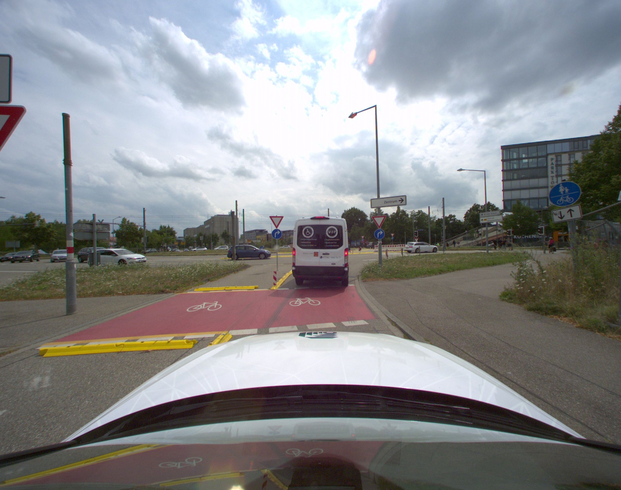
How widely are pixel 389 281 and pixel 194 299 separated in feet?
23.1

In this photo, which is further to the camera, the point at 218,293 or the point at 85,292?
the point at 85,292

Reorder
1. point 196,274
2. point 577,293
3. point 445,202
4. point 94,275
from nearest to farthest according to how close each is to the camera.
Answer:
point 577,293, point 196,274, point 94,275, point 445,202

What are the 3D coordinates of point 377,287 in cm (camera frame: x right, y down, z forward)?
(221, 153, 818)

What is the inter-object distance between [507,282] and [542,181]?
8576 centimetres

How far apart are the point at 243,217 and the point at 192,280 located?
40.7m

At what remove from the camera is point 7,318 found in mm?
5150

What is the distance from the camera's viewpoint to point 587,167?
24.1m

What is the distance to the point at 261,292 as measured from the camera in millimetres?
7572

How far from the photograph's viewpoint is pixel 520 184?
66.6 metres

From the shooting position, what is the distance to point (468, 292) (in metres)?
6.64

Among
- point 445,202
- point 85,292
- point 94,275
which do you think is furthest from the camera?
point 445,202

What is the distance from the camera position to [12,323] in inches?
188

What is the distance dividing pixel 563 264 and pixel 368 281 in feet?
18.6

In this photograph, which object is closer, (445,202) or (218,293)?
(218,293)

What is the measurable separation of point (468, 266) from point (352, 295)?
9.92m

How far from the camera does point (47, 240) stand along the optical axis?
49.2 meters

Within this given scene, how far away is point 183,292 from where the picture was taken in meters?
7.53

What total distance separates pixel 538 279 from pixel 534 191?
84733 millimetres

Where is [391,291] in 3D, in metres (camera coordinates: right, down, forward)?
(2.43, 1.51, 7.40)

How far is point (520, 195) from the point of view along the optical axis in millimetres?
66541

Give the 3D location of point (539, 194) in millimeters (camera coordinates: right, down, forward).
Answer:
(63422, -13667, 65552)

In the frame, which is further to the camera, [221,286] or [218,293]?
[221,286]
